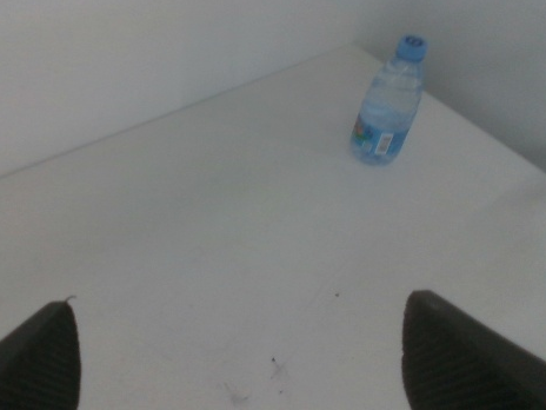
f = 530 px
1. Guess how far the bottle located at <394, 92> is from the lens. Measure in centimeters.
60.9 cm
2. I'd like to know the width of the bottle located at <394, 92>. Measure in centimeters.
6.0 cm
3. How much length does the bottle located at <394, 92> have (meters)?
0.162 m
